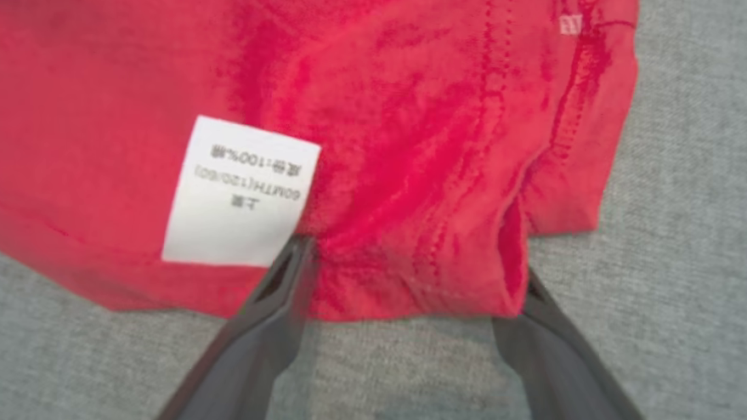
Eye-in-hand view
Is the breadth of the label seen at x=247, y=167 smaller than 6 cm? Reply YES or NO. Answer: YES
